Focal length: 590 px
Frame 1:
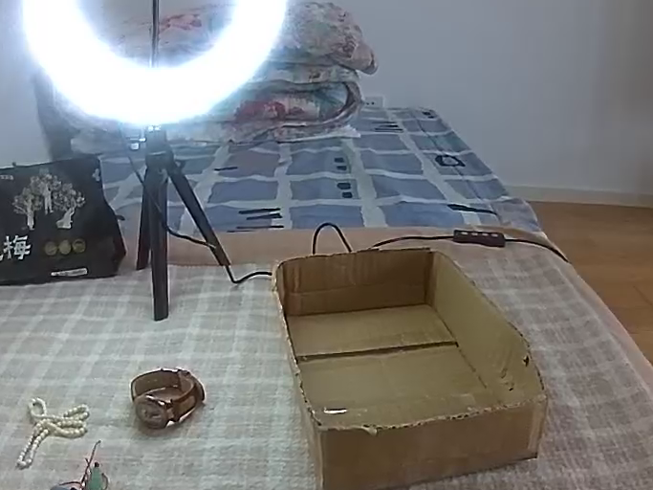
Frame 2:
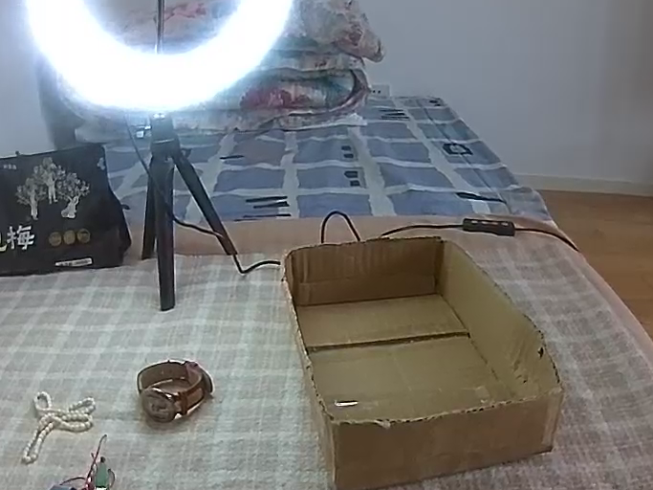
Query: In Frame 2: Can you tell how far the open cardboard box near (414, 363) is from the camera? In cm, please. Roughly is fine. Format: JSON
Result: {"estimate_cm": 50}
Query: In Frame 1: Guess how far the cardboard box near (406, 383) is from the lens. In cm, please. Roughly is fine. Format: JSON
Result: {"estimate_cm": 50}
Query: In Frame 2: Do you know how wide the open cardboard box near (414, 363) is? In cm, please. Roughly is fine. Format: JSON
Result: {"estimate_cm": 19}
